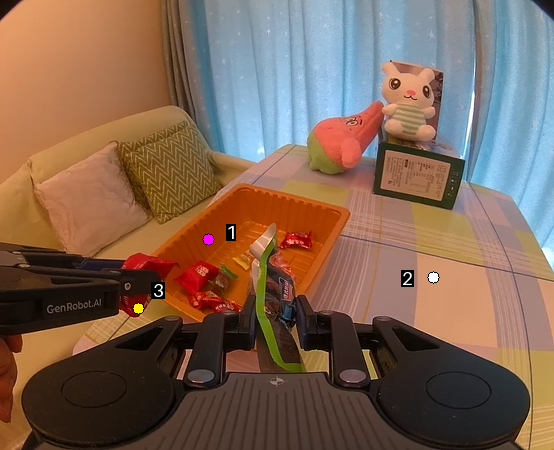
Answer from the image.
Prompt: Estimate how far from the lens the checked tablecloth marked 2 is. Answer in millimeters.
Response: Its depth is about 362 millimetres.

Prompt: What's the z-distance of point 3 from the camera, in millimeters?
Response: Roughly 170 millimetres.

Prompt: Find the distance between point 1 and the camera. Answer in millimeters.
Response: I'd say 415 millimetres.

